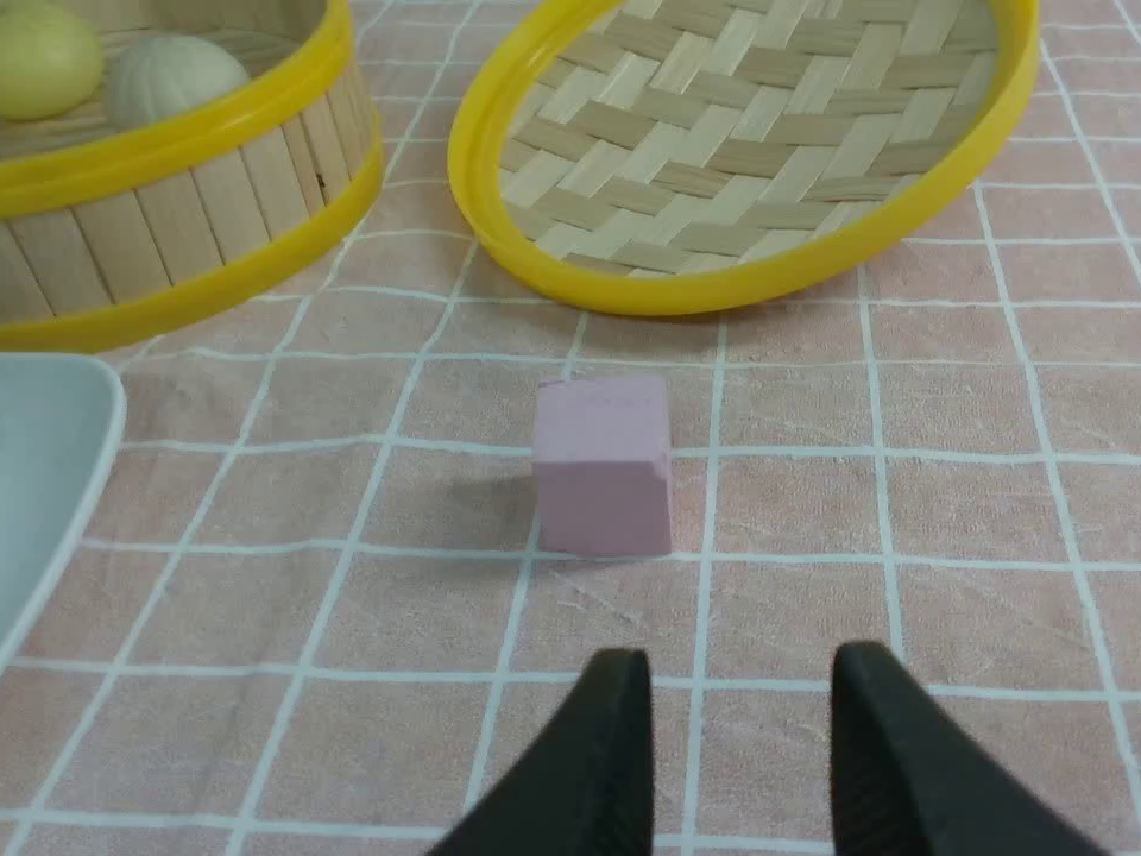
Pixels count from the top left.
Query: Grasp planning: width of the small pink cube at pixel [600, 426]? A rough figure will do. Tell me briefly.
Result: I'd say 34 millimetres.
Query: Depth estimate for the small pink cube at pixel [600, 426], please. A rough figure will do. Tell me briefly.
Result: About 274 millimetres from the camera.
